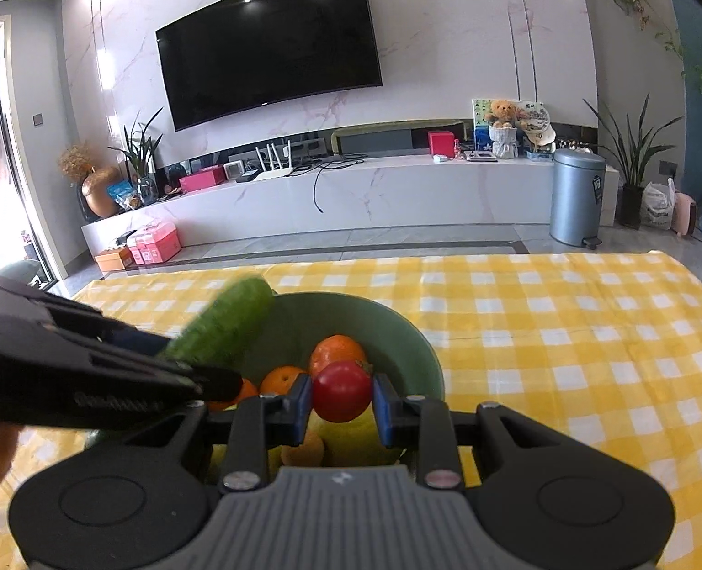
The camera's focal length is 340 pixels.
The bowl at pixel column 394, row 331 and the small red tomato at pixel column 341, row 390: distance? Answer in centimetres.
About 10.3 centimetres, straight-line.
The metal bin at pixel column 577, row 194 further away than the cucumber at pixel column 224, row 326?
yes
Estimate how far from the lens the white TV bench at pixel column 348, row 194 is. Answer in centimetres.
Its depth is about 159.5 centimetres.
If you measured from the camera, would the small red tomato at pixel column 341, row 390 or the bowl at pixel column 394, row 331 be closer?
The small red tomato sits closer.
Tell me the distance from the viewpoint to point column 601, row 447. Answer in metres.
Close to 0.179 metres.
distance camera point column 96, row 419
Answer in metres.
It's 0.070 metres away.
